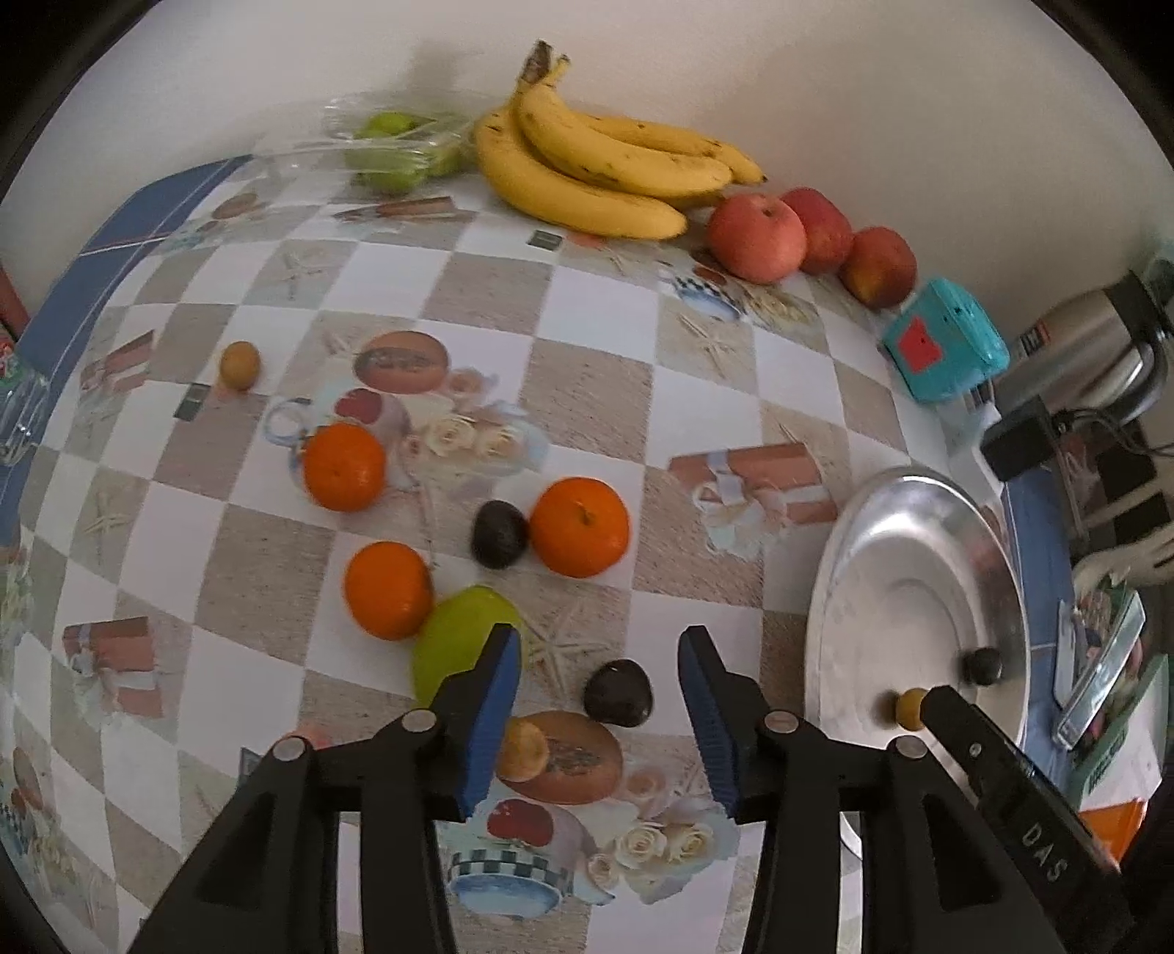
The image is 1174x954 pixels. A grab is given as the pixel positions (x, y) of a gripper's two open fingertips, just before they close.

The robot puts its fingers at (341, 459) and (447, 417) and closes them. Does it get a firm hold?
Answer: No

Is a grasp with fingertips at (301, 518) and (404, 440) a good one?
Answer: Yes

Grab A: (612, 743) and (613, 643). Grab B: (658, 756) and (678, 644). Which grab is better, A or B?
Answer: A

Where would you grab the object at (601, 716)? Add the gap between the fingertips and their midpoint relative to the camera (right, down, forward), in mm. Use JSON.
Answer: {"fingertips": [[602, 749], [623, 633]], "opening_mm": 49, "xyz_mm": [7, 70, 172]}

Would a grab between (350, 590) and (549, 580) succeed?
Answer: No

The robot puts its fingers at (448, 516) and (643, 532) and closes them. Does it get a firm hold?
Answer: Yes

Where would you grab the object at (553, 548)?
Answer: [[539, 614], [558, 460]]

